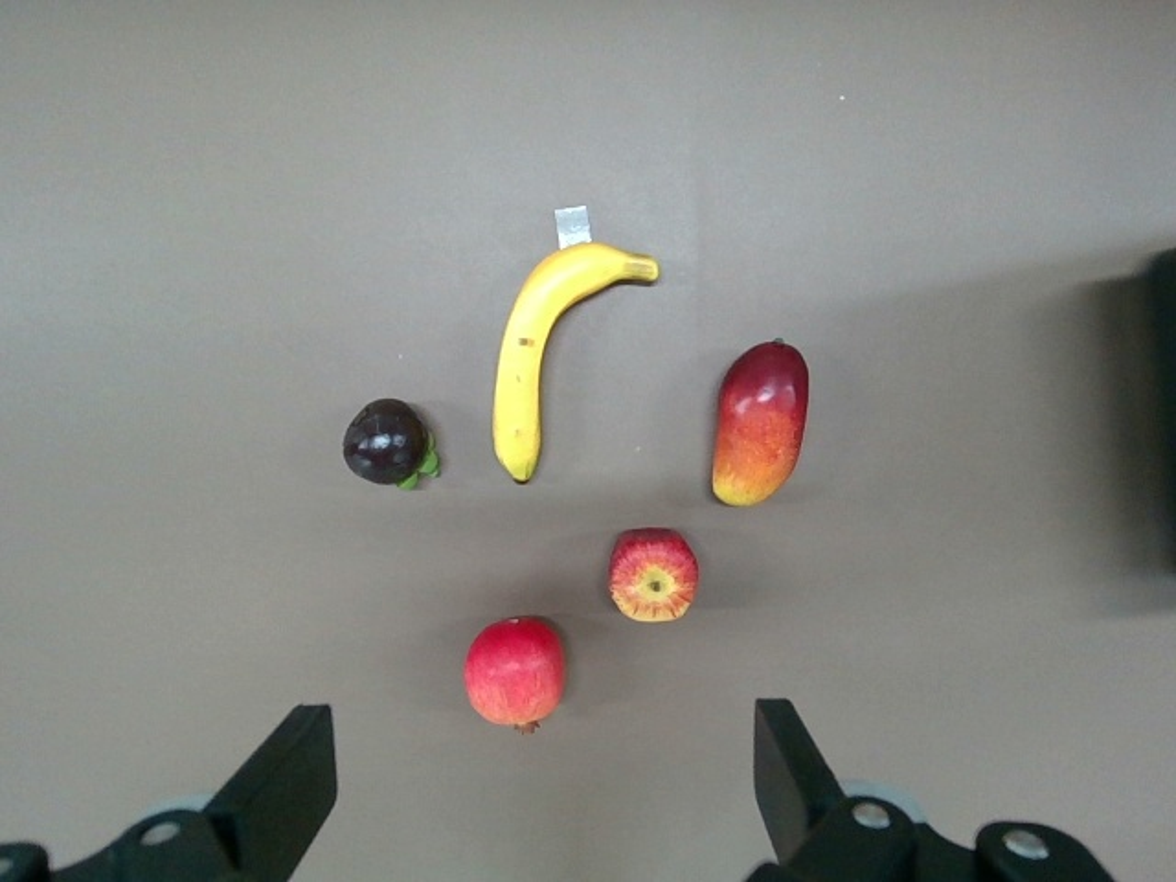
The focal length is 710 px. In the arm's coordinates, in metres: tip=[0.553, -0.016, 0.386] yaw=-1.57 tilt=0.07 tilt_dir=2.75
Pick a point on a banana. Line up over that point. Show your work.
Banana: at (585, 267)
Spot straight below the gripper: (594, 450)
Offset right in the picture: about -0.003 m
Offset up in the picture: about 0.136 m
Picture right, in the arm's axes = (cos(yaw), sin(yaw)) = (cos(-1.57), sin(-1.57)) = (0.001, -1.000)
Picture up, in the arm's axes = (-sin(yaw), cos(yaw)) = (1.000, 0.001)
Move = offset right * picture right + offset up * picture up = -0.003 * (0.001, -1.000) + 0.136 * (1.000, 0.001) = (0.136, 0.003) m
New position = tip + move = (0.553, -0.016) + (0.136, 0.003) = (0.689, -0.013) m
Length of the move = sqrt(0.136^2 + 0.003^2) = 0.136 m
Lined up to begin with (within 0.02 m)? 0.136 >= 0.02, so no
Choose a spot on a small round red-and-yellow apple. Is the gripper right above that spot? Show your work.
Small round red-and-yellow apple: at (655, 565)
Spot straight below the gripper: (594, 450)
Offset right in the picture: about 0.043 m
Offset up in the picture: about -0.072 m
Picture right, in the arm's axes = (cos(yaw), sin(yaw)) = (cos(-1.57), sin(-1.57)) = (0.001, -1.000)
Picture up, in the arm's axes = (-sin(yaw), cos(yaw)) = (1.000, 0.001)
Move = offset right * picture right + offset up * picture up = 0.043 * (0.001, -1.000) + (-0.072) * (1.000, 0.001) = (-0.072, -0.043) m
New position = tip + move = (0.553, -0.016) + (-0.072, -0.043) = (0.481, -0.059) m
Length of the move = sqrt((-0.072)^2 + (-0.043)^2) = 0.084 m
Lined up (within 0.02 m)? 0.084 >= 0.02, so no
